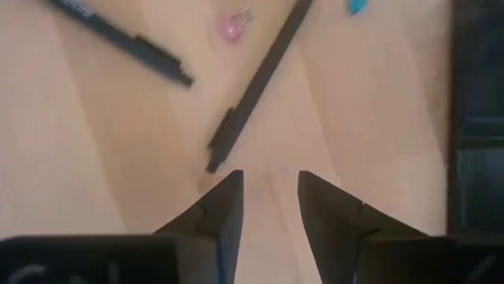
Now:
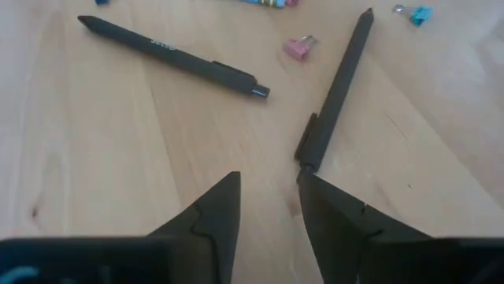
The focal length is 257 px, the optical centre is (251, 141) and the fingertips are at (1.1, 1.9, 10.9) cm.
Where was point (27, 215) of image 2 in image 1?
out of view
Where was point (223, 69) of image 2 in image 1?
[146, 50]
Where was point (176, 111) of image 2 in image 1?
[99, 88]
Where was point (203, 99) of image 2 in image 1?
[127, 76]
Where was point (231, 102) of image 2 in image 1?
[154, 80]
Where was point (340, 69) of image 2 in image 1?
[263, 64]
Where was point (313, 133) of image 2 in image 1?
[228, 126]
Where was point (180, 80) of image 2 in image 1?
[102, 50]
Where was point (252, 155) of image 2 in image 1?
[171, 137]
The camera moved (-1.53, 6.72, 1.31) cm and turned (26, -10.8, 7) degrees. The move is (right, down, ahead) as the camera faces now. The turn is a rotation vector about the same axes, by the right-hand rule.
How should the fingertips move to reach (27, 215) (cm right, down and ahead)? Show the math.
Same point in image 1: out of view, so can't triangulate
Depth by eye ~ 11.9 cm
Right of the camera = (x - centre x) * depth / focal length = (27 - 251) * 11.9 / 257 = -10.4 cm
Down from the camera = (y - centre y) * depth / focal length = (215 - 141) * 11.9 / 257 = 3.4 cm
From the fingertips = (right, down, depth) - fingertips = (-10.4, 3.4, 11.9) - (1.1, 1.9, 10.9) = (-11.5, 1.5, 1.0) cm
Would closing now pinch that exact spot? no
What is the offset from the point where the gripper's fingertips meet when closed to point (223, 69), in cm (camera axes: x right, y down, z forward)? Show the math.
Same point in image 1: (146, 50)
Lens distortion: small
With the camera's turn undone = (146, 50) rotated by (-26, 10.8, -7) degrees = (200, 181)
Shift in y = 181 - 69 = 112 px
Pixels from centre = 181 - 141 = 40 px
Depth = (focal length * move down - pixels from centre * move ahead) / shift = (257 * 6.72 - 40 * 1.31) / 112 = (1727.04 - 52.4) / 112 = 1674.64 / 112 = 15.0 cm
Right of the camera = (x - centre x) * depth / focal length = (223 - 251) * 15.0 / 257 = -1.6 cm
Down from the camera = (y - centre y) * depth / focal length = (69 - 141) * 15.0 / 257 = -4.2 cm
From the fingertips = (right, down, depth) - fingertips = (-1.6, -4.2, 15.0) - (1.1, 1.9, 10.9) = (-2.7, -6.1, 4.1) cm
Would closing now pinch that exact spot? no
